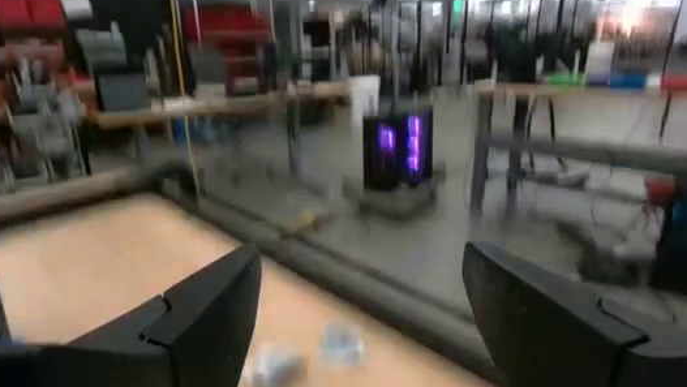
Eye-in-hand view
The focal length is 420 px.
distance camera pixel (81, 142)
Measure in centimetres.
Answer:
Roughly 199 centimetres.
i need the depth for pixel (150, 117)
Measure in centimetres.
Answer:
Roughly 195 centimetres.
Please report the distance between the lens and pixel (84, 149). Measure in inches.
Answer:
Roughly 80 inches.
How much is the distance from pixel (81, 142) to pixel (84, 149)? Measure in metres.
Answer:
Roughly 0.05 metres.
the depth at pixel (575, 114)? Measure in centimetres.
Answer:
Roughly 302 centimetres.
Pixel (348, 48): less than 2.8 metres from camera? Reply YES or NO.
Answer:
NO.
